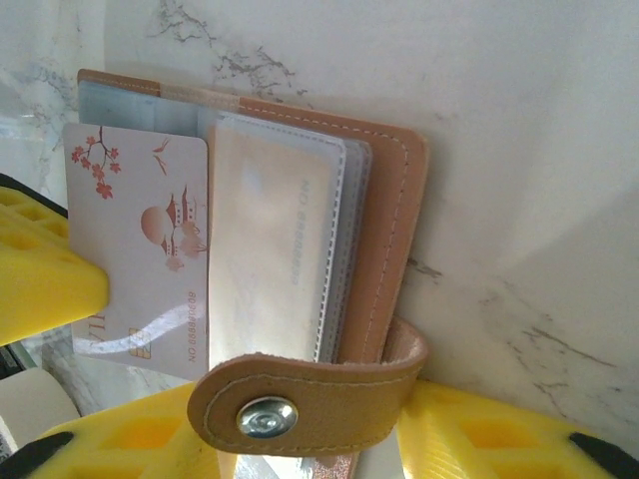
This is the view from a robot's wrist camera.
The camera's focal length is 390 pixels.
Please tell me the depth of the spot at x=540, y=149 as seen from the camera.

Maybe 2.6 in.

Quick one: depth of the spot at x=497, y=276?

Approximately 2.9 in.

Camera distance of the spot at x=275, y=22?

Looks like 3.9 in.

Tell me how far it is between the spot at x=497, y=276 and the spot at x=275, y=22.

About 3.2 in, straight-line.

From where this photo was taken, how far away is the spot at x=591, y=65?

2.4 in.

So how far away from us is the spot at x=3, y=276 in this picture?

4.5 in.

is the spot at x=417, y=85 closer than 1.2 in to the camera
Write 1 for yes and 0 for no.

0

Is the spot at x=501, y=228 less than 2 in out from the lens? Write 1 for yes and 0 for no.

0

